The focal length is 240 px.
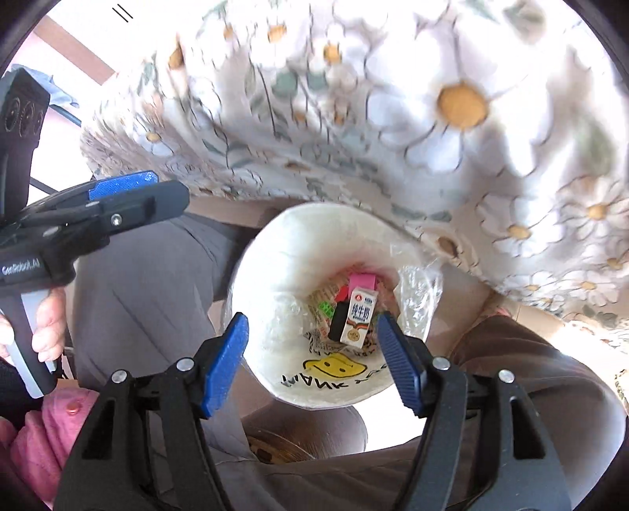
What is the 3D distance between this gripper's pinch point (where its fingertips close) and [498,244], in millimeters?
136

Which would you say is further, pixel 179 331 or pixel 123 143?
pixel 123 143

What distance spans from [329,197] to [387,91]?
202 mm

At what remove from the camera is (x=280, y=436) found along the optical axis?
273 mm

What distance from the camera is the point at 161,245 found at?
24.9 centimetres

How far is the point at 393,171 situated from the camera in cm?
12.1

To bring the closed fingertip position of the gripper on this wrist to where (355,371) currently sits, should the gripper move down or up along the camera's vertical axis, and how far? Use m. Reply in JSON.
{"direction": "down", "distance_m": 0.136}

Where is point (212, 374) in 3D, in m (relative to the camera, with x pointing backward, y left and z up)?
(-0.070, 0.034, -0.040)

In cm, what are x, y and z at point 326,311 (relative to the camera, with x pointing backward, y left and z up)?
(-52.0, -3.2, -11.8)

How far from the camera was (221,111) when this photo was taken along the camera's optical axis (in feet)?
0.436

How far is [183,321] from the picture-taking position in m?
0.239

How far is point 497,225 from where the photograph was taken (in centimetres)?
11.4

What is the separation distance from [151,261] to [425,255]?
0.293 m

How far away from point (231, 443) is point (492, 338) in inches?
15.53

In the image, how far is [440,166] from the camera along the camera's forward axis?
0.322 feet

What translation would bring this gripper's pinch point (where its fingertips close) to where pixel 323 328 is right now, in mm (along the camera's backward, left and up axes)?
(-383, -24, -119)

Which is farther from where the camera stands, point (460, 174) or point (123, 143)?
point (123, 143)

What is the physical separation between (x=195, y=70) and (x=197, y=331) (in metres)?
0.267

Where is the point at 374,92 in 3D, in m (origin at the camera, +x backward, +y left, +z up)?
(-0.082, -0.027, 0.070)

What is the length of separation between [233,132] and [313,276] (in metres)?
0.349

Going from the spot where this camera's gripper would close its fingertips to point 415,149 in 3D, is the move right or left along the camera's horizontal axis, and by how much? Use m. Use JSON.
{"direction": "right", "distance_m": 0.047}

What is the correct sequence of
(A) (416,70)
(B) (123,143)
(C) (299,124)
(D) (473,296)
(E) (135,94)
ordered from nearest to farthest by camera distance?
1. (A) (416,70)
2. (C) (299,124)
3. (E) (135,94)
4. (B) (123,143)
5. (D) (473,296)

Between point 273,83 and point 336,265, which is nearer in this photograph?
point 273,83

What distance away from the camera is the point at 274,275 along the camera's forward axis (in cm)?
36.4

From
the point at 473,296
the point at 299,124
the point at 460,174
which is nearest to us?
the point at 460,174

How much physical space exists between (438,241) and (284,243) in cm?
21.1

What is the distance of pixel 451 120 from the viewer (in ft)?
0.237
